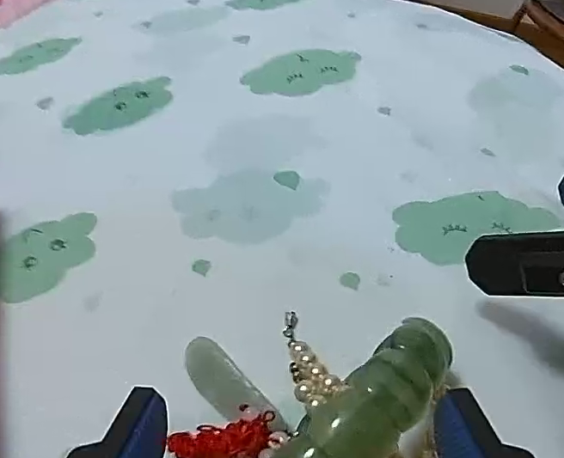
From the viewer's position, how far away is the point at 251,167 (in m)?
0.241

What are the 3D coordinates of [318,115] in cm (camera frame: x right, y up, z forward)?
(1.9, 5.9, 26.8)

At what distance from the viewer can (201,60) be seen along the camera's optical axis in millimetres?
316

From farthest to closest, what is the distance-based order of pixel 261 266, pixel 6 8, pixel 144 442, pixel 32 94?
1. pixel 6 8
2. pixel 32 94
3. pixel 261 266
4. pixel 144 442

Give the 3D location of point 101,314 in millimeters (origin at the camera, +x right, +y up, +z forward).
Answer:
(-66, -30, 183)

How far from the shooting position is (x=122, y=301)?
187 mm

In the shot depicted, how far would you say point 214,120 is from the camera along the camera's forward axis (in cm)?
26.9

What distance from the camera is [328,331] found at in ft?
0.571

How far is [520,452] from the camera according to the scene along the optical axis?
0.085 metres

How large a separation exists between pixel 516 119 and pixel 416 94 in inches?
2.21

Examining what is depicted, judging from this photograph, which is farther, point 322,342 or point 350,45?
point 350,45

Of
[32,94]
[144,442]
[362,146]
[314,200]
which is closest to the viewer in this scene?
[144,442]

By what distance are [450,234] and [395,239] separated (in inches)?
0.89

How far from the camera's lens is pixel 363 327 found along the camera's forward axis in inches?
6.84

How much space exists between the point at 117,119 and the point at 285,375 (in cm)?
18.0

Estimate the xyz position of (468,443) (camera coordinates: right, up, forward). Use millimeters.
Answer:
(36, -41, 92)

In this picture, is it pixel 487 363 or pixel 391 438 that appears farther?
pixel 487 363

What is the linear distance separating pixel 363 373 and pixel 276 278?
0.233 feet

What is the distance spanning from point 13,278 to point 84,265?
33mm

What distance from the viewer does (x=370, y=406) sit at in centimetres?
11.9

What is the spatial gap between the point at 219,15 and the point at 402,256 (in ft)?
0.828

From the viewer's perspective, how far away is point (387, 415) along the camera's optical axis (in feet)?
0.391

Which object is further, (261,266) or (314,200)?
(314,200)
